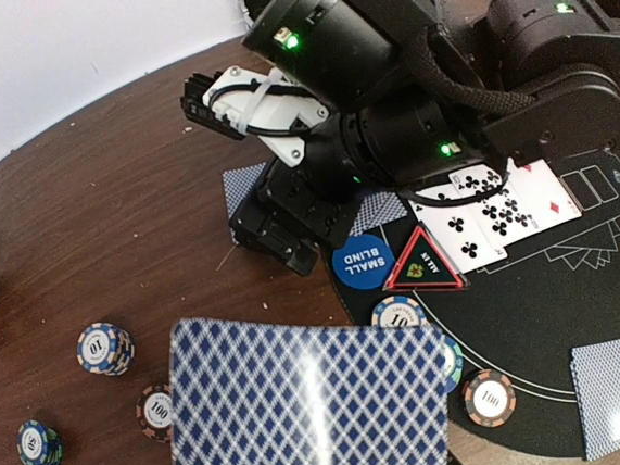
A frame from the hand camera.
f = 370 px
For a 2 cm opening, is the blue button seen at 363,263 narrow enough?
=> No
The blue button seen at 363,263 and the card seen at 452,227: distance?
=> Roughly 8.6 cm
